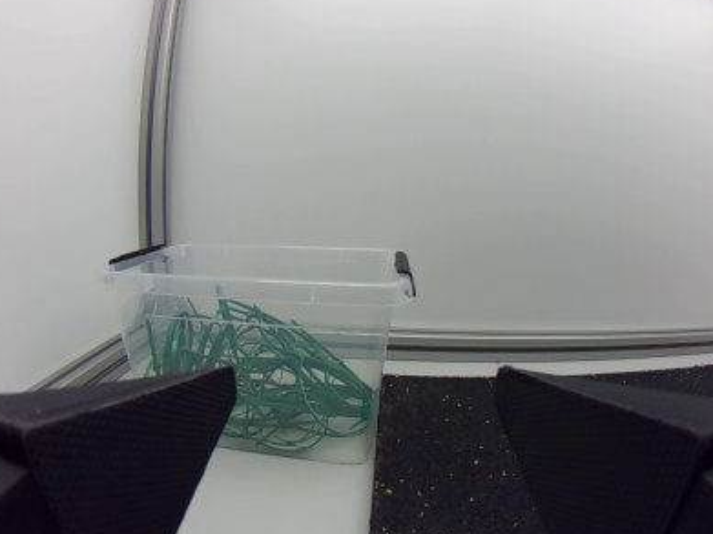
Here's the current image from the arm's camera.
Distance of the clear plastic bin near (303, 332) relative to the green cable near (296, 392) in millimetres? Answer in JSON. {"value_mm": 58}
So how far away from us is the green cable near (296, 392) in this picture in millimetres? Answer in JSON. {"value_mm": 332}
